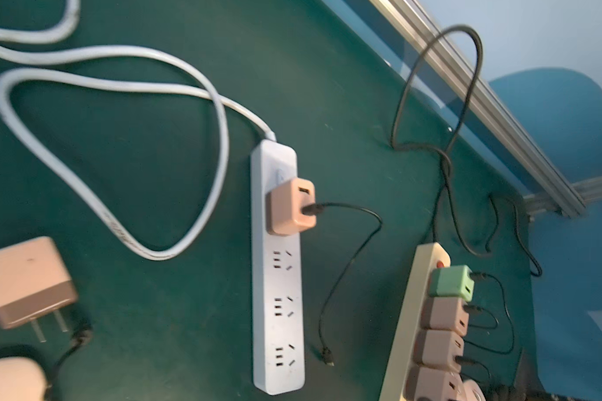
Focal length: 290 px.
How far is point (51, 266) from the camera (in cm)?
19.1
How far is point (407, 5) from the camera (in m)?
0.38
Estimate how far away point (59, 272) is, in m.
0.19
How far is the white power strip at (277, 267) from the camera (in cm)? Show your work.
True span ≈ 4.9 cm
Opposite edges: (251, 267), (301, 267)
Span in the image = 301 - 251 = 50 px
Depth = focal length · true span / span in the image = 290 · 4.9 / 50 = 28.4 cm
